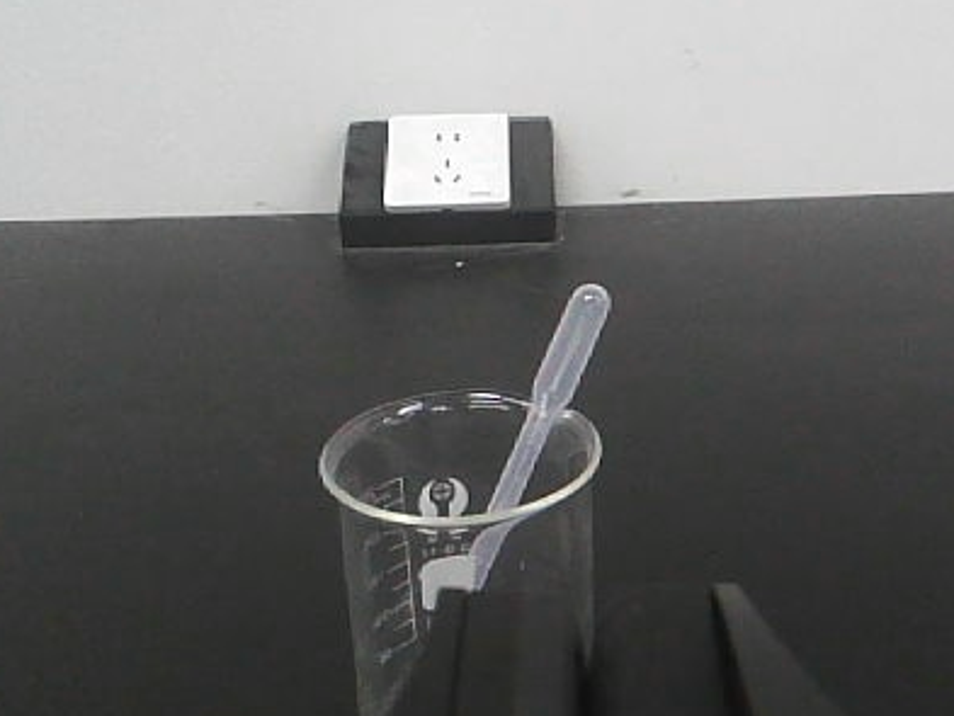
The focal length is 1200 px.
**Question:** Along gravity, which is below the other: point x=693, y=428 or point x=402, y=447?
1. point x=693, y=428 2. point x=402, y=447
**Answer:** 1

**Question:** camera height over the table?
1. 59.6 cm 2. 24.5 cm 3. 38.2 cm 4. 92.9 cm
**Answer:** 2

